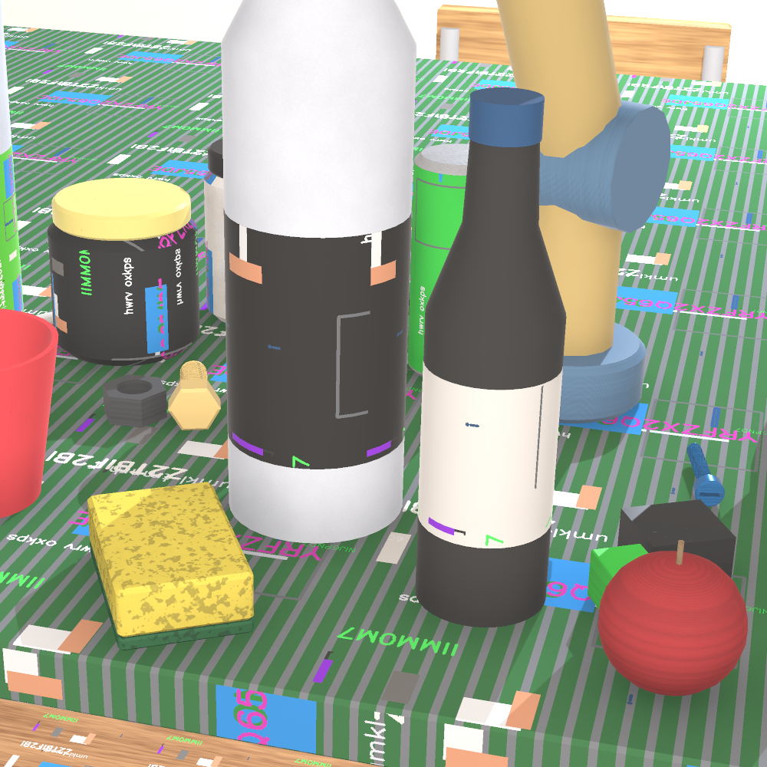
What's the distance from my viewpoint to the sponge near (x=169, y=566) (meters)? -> 0.701m from the camera.
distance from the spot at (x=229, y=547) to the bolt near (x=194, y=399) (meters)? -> approx 0.185m
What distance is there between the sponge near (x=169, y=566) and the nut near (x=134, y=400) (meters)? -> approx 0.208m
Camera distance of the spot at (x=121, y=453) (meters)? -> The camera is 0.868m from the spot at (x=121, y=453).
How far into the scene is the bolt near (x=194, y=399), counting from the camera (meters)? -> Roughly 0.888m from the viewpoint.
